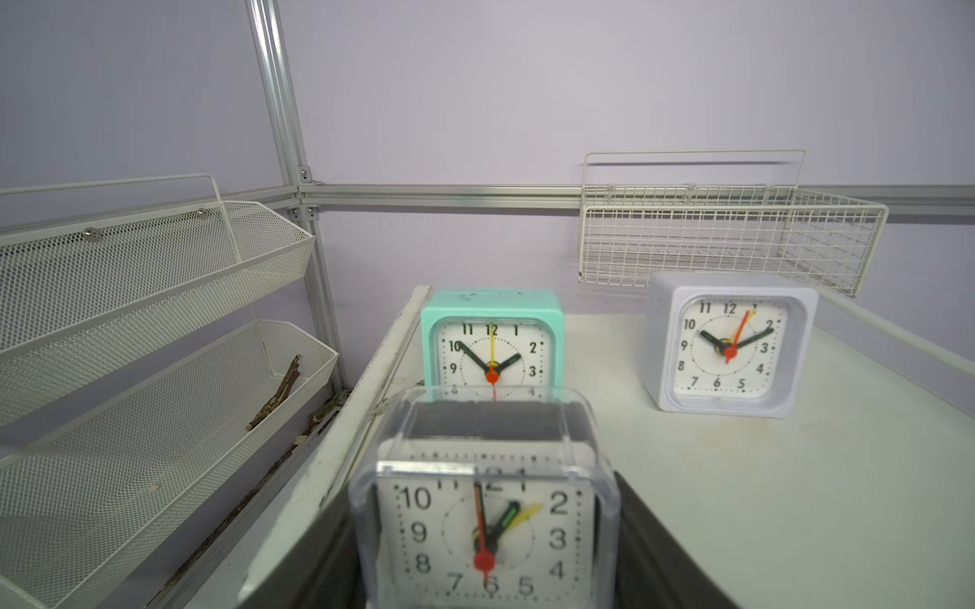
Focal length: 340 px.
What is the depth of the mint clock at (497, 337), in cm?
14.0
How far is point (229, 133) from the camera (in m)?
0.499
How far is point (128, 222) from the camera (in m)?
0.372
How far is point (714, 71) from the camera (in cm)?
41.8
